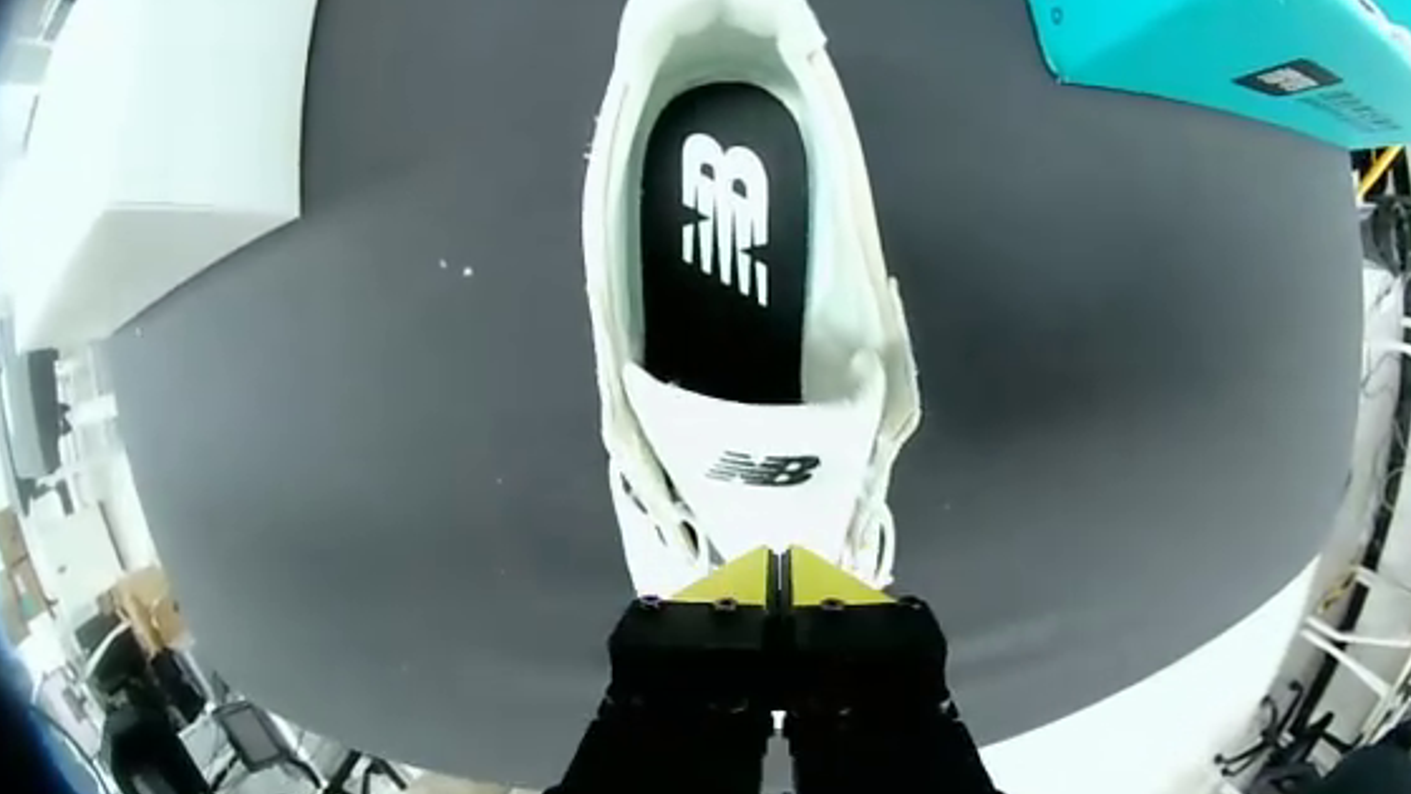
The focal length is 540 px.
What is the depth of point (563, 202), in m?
0.212
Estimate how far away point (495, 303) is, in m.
0.215
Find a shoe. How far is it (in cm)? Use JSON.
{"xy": [754, 354], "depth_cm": 19.1}
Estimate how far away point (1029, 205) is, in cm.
22.7
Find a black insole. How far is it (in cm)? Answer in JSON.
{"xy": [724, 152], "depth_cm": 17.2}
